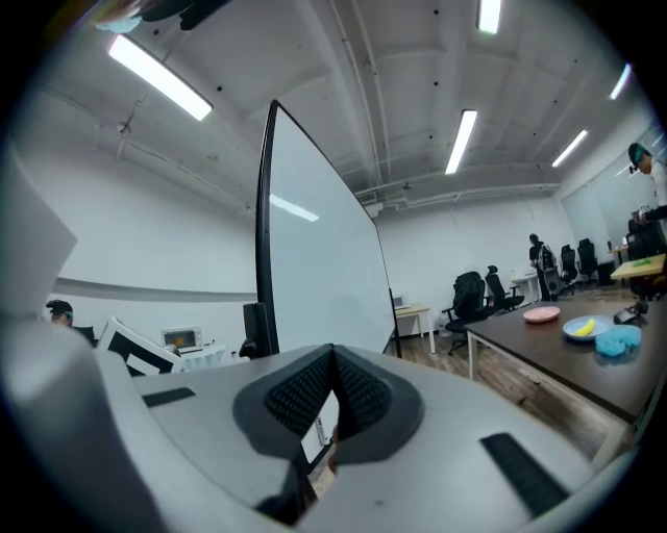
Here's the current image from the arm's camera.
distance from camera to point (480,273)	261 cm
distance from camera to point (475,253)	270 cm
distance from camera to point (445,360)	170 cm
